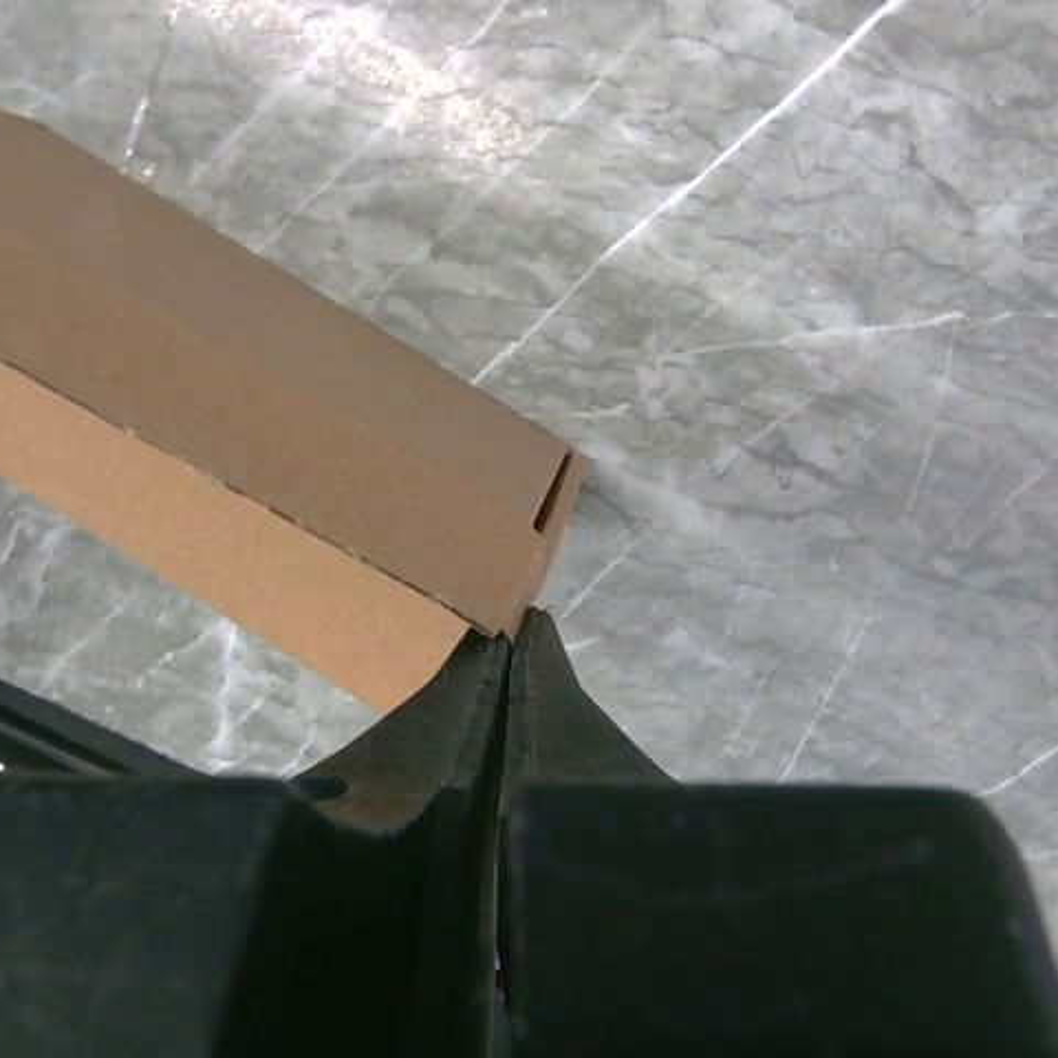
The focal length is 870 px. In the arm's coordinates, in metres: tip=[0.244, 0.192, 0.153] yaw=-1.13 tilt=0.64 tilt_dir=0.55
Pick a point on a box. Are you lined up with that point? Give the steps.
Box: pixel (199, 419)
Where the gripper would land if it went straight down: (569, 478)
Offset right in the image ≈ -0.057 m
Offset up in the image ≈ 0.034 m
Image right, in the arm's axes = (cos(yaw), sin(yaw)) = (cos(-1.13), sin(-1.13)) = (0.427, -0.904)
Image up, in the arm's axes = (-sin(yaw), cos(yaw)) = (0.904, 0.427)
Move = offset right * image right + offset up * image up = -0.057 * (0.427, -0.904) + 0.034 * (0.904, 0.427) = (0.006, 0.066) m
Goal = tip + move = (0.244, 0.192) + (0.006, 0.066) = (0.250, 0.258) m
Length of the move = sqrt(0.006^2 + 0.066^2) = 0.066 m
Lined up (within 0.02 m)? 0.066 >= 0.02, so no
